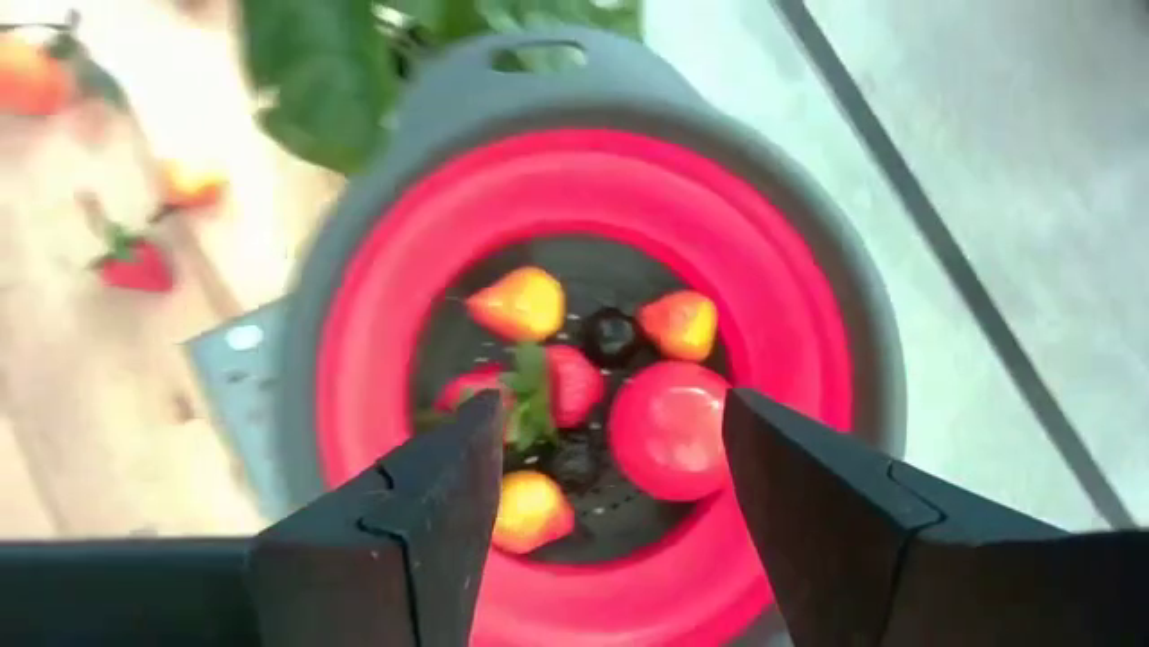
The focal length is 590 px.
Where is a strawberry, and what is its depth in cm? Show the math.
Position in the image: (577, 378)
Edges: (573, 347), (579, 422)
Size in the image = √((579 - 573)² + (422 - 347)²) = 75 px
True size ≈ 2.9 cm
Depth = focal length × true size / size in the image = 590 × 2.9 / 75 = 22.8 cm
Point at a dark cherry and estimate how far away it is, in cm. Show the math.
Position in the image: (613, 340)
Edges: (588, 357), (629, 316)
Size in the image = √((629 - 588)² + (357 - 316)²) = 58 px
True size ≈ 2.4 cm
Depth = focal length × true size / size in the image = 590 × 2.4 / 58 = 24.4 cm
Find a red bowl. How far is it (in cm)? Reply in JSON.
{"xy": [616, 186], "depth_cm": 22.9}
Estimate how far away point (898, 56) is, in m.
1.665
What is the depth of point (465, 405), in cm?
9.8
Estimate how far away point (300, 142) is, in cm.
24.8
